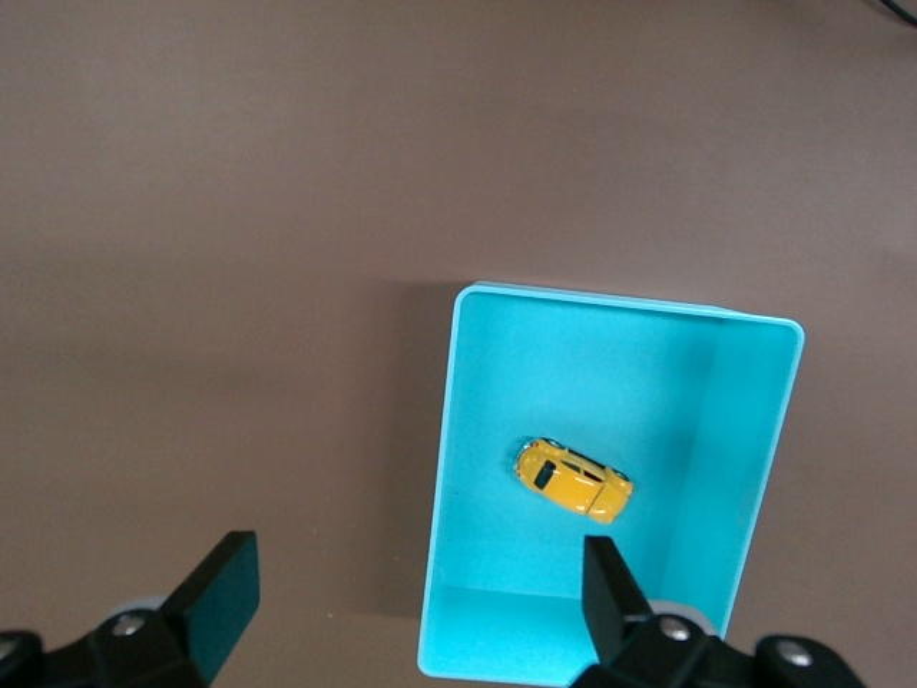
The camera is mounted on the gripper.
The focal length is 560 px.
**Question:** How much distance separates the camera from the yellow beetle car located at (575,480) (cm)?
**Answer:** 47 centimetres.

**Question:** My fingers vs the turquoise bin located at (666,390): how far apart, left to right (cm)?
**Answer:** Right by 20 centimetres.

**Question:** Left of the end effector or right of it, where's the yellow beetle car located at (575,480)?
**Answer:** Right.

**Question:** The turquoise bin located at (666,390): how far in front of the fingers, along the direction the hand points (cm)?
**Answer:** 33 centimetres.

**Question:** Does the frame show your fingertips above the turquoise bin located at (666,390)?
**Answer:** No.

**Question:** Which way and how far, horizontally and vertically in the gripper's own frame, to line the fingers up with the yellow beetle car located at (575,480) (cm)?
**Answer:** Right by 11 centimetres / down by 9 centimetres.

